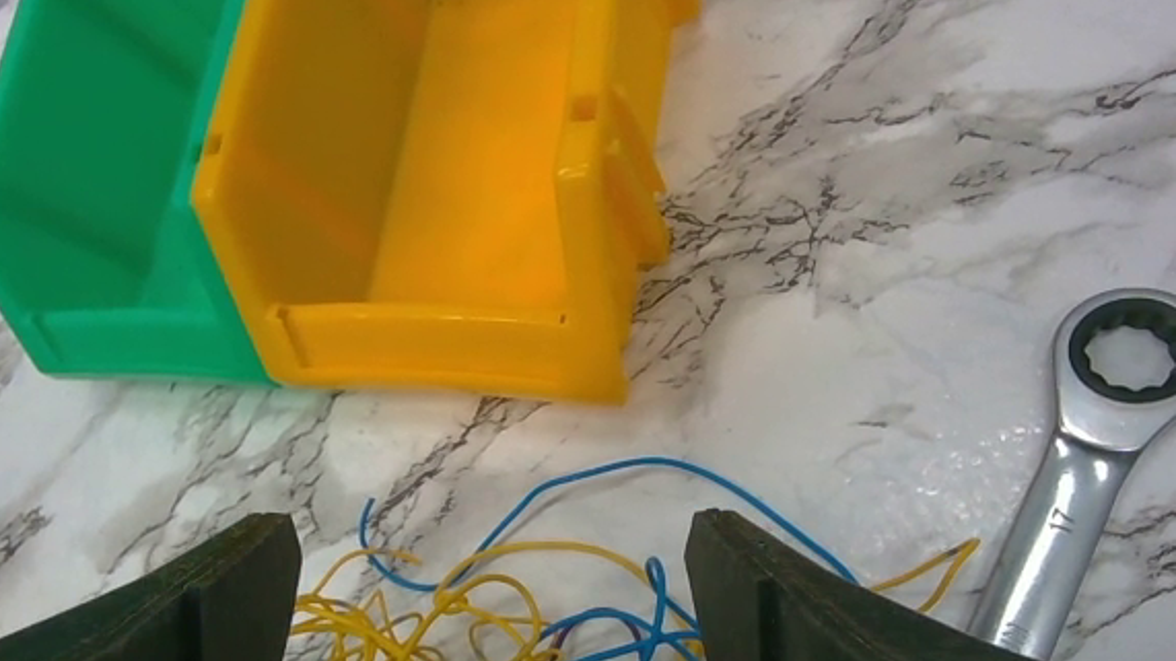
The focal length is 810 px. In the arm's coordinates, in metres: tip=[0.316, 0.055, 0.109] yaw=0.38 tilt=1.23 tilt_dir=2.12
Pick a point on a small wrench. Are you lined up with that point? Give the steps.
Small wrench: at (1109, 423)
Where the gripper would land if it went straight down: (641, 591)
Error right in the image ≈ 0.118 m
Error up in the image ≈ 0.031 m
Image right, in the arm's axes = (cos(yaw), sin(yaw)) = (cos(0.38), sin(0.38)) = (0.929, 0.371)
Image up, in the arm's axes = (-sin(yaw), cos(yaw)) = (-0.371, 0.929)
Move = error right × image right + error up × image up = 0.118 × (0.929, 0.371) + 0.031 × (-0.371, 0.929) = (0.098, 0.073) m
Target = tip + move = (0.316, 0.055) + (0.098, 0.073) = (0.414, 0.128) m
Length of the move = √(0.098² + 0.073²) = 0.122 m
Lined up (within 0.02 m)? 0.122 ≥ 0.02, so no
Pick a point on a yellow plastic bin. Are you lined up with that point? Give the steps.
Yellow plastic bin: at (427, 186)
Where the gripper would land if it went straight down: (641, 591)
Error right in the image ≈ -0.068 m
Error up in the image ≈ 0.148 m
Image right, in the arm's axes = (cos(yaw), sin(yaw)) = (cos(0.38), sin(0.38)) = (0.929, 0.371)
Image up, in the arm's axes = (-sin(yaw), cos(yaw)) = (-0.371, 0.929)
Move = error right × image right + error up × image up = -0.068 × (0.929, 0.371) + 0.148 × (-0.371, 0.929) = (-0.118, 0.112) m
Target = tip + move = (0.316, 0.055) + (-0.118, 0.112) = (0.198, 0.167) m
Length of the move = √((-0.118)² + 0.112²) = 0.163 m
Lined up (within 0.02 m)? 0.163 ≥ 0.02, so no
